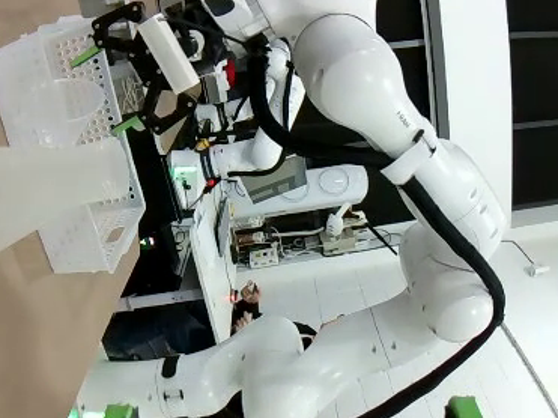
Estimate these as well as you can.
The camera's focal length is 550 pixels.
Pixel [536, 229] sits 5.06 meters from the camera.
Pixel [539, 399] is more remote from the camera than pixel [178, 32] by 2.58 meters.
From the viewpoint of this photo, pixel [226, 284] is 2.42 meters away.
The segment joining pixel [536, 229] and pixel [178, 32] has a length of 5.29 meters.
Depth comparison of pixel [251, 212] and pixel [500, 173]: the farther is pixel [500, 173].
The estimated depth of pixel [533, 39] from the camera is 4.51 meters.
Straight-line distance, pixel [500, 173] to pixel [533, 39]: 1.32 meters.
